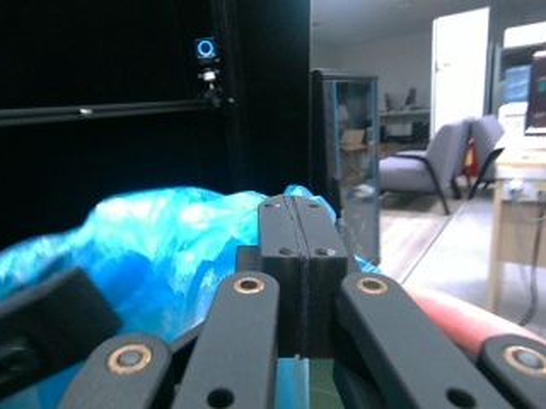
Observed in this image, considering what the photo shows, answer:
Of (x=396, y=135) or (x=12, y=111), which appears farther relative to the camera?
(x=396, y=135)

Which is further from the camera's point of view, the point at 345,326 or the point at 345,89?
the point at 345,89

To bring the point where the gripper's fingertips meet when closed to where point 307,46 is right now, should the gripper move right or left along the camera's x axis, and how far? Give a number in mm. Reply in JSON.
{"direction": "right", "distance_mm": 121}

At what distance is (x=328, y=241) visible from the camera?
0.283 ft

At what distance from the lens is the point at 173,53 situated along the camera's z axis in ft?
4.500

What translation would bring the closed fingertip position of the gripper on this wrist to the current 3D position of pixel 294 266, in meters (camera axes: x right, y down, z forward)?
(0.000, 0.005, -0.033)

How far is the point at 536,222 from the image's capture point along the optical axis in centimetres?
140.3

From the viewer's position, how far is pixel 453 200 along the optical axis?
3.560m

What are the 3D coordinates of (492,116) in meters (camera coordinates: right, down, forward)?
(2.092, -0.840, 3.610)

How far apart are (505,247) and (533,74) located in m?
0.778

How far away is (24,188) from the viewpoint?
101.3 centimetres

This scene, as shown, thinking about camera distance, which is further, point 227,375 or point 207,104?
point 207,104

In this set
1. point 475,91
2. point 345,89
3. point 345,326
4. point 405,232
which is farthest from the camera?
point 475,91

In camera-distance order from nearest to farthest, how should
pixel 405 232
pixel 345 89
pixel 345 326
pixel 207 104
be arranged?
pixel 345 326
pixel 207 104
pixel 345 89
pixel 405 232

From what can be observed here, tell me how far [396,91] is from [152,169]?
4.122 meters

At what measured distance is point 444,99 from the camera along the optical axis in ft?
14.920

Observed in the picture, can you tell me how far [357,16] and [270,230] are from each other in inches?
192.71

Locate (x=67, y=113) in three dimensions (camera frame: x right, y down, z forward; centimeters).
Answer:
(-58.8, -26.1, 103.0)

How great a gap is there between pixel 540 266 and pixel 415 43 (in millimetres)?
3843

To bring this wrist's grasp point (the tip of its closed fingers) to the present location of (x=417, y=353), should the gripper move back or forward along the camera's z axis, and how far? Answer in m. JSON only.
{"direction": "back", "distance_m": 0.058}

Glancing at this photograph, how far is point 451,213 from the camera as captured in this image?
3173mm

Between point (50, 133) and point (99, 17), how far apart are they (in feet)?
1.344

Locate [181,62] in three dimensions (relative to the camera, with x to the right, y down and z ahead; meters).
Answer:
(-0.351, -0.546, 1.403)

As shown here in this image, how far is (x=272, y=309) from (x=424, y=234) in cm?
292.0

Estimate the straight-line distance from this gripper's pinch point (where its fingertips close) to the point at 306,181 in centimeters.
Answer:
139.3

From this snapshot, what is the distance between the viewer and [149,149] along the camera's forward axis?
1.312 metres

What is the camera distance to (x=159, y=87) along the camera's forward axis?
1331 millimetres
